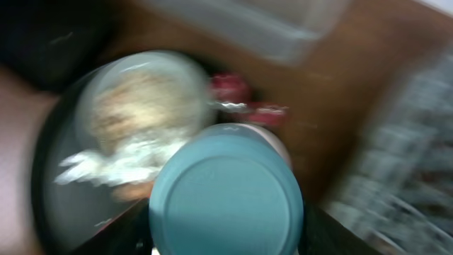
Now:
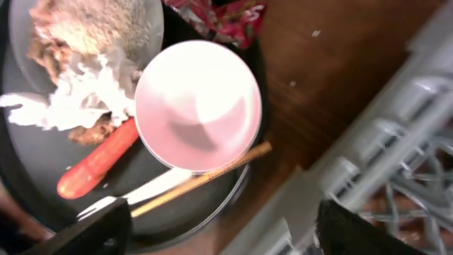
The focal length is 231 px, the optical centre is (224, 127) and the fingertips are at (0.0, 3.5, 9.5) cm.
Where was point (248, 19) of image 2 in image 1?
[277, 113]
